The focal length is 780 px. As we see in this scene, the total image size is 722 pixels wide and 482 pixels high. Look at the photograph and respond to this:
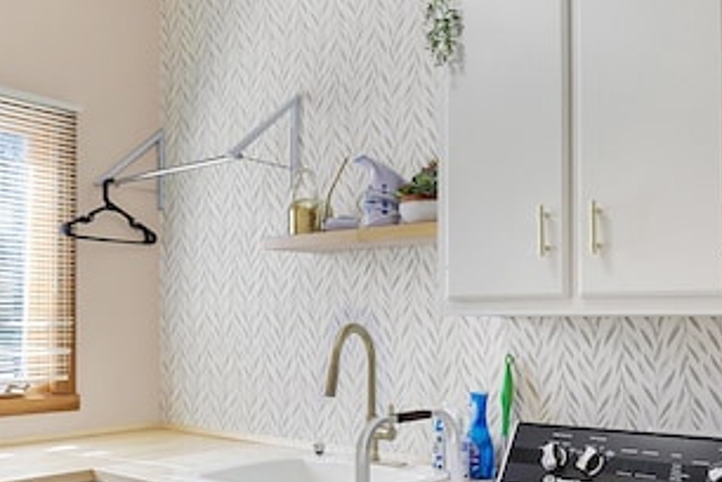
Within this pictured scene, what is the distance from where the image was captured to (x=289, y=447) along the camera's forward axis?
2.77m

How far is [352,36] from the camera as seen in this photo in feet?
9.05

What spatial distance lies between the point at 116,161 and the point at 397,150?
134cm

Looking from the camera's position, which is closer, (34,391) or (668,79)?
(668,79)

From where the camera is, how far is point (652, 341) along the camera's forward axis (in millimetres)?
1896

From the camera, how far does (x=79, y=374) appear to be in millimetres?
3180

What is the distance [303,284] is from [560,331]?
1.06 metres

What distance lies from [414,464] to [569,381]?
0.58 metres

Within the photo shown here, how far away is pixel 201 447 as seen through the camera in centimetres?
284

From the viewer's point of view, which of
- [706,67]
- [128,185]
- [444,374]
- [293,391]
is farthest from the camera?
[128,185]

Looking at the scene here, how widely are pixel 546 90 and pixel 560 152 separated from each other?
0.15 metres

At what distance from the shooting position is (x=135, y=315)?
3.37 metres

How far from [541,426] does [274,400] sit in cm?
127

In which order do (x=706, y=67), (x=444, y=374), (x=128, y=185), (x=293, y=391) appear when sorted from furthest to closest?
(x=128, y=185) > (x=293, y=391) > (x=444, y=374) > (x=706, y=67)

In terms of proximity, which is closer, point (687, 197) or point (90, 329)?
point (687, 197)

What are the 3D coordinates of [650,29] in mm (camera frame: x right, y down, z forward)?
(610, -445, 1619)

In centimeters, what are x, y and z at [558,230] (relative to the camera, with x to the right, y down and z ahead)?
(45, -2, 174)

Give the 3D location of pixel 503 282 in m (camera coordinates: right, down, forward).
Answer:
(0.34, 0.10, 1.83)

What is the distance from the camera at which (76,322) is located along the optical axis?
3187 mm

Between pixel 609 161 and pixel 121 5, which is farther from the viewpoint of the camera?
pixel 121 5

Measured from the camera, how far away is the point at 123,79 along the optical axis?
11.2 feet

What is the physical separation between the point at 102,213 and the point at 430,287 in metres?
1.53

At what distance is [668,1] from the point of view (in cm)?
159
